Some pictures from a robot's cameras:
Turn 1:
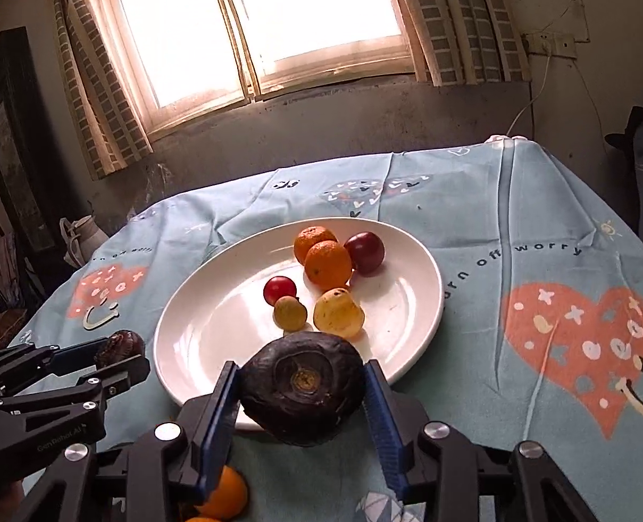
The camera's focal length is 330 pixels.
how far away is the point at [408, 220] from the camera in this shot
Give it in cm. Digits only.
35.6
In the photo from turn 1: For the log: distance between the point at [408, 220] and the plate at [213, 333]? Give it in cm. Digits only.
23.8
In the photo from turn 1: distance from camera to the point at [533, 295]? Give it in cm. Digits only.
22.5
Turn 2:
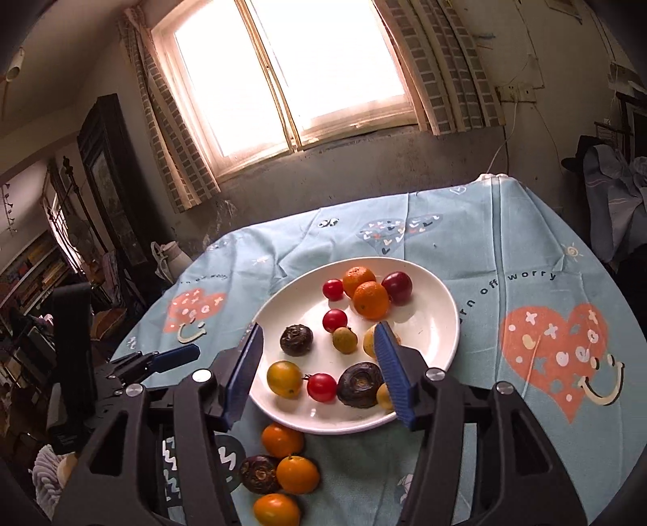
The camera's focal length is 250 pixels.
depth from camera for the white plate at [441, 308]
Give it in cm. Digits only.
25.2
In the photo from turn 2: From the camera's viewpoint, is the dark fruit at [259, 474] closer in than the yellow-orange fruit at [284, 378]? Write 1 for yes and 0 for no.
1
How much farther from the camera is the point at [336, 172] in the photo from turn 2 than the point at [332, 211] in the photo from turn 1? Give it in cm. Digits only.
62.8
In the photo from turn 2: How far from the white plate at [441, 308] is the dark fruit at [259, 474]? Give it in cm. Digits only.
25.4
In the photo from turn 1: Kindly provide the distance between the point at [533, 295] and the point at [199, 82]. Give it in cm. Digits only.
124.1
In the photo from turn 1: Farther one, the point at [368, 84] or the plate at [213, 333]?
point at [368, 84]
